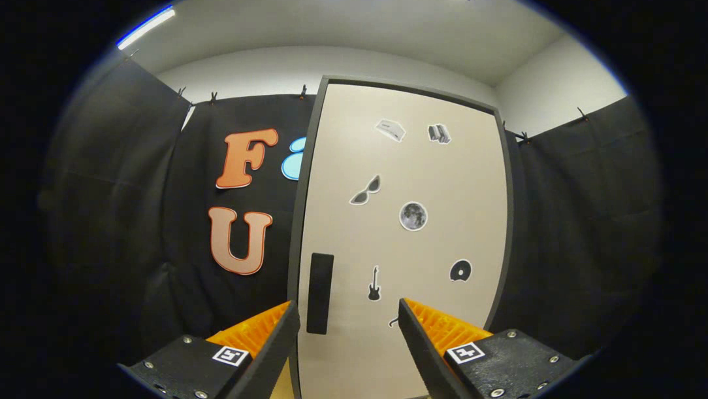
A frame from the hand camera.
(1) Depth reading at point (372, 340) (millimeters)?
Solution: Point (372, 340) sits about 269 millimeters away.
(2) Compute the depth of the shoe cabinet door at (405, 244) in camera coordinates. Report lengths in millimeters.
Solution: 298 millimeters or so.
(3) What is the Euclidean distance between point (472, 142) and point (334, 319) (millimeters)?
Solution: Roughly 410 millimeters in a straight line.
(4) What is the distance between the camera and point (238, 189) (millimeters)?
Solution: About 789 millimeters from the camera.
(5) Please tell me the depth of point (353, 365) as seen from the camera. Report lengths in millimeters.
Solution: That's 257 millimeters.
(6) please estimate depth for point (472, 142)
Report lengths in millimeters.
Solution: Depth: 333 millimeters.
(7) Please tell me the depth of point (381, 154) as seen from the camera. Report lengths in millimeters.
Solution: Its depth is about 319 millimeters.
(8) I need to know which is nearer the camera, point (516, 281) or point (334, 319).
Solution: Point (334, 319) is closer to the camera.
